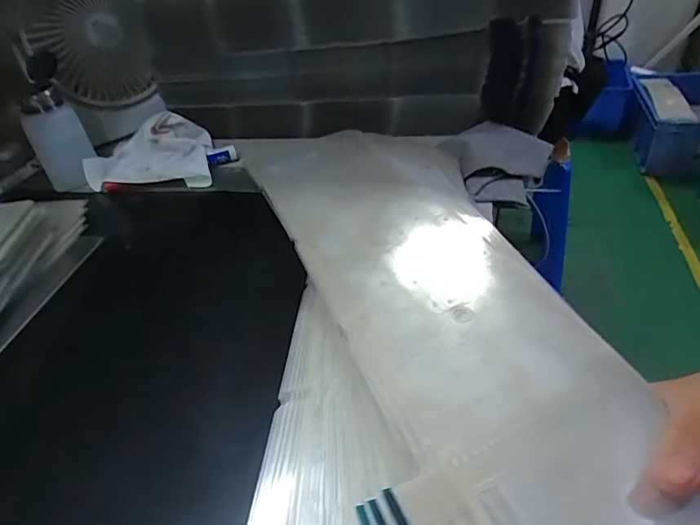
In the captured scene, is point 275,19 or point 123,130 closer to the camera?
point 275,19

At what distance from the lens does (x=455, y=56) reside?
0.465 metres

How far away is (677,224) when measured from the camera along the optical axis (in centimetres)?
182.6

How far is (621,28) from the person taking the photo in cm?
135.9

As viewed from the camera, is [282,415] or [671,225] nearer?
[282,415]

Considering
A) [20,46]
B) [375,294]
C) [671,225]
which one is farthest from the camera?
[671,225]

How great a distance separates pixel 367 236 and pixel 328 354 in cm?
10.6

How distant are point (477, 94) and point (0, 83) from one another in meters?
0.540

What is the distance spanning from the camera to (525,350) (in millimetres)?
259

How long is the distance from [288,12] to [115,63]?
249 millimetres

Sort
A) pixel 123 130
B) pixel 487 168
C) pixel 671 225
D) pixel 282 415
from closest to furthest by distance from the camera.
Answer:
pixel 282 415, pixel 487 168, pixel 123 130, pixel 671 225

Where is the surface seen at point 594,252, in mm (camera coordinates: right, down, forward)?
(922, -38, 1766)

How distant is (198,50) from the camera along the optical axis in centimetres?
49.3

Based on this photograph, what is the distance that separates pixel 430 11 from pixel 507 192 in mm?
184

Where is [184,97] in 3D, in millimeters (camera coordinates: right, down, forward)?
(-191, -191, 540)

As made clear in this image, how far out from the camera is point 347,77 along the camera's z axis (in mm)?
495

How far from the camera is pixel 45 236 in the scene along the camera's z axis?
40.6cm

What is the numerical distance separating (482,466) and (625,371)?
0.101m

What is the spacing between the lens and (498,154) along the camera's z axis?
0.450 metres

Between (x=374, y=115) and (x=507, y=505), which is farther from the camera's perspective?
(x=374, y=115)

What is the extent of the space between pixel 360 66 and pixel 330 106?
0.055 metres

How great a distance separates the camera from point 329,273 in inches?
12.74

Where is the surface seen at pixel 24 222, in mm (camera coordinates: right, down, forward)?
(-270, -33, 387)
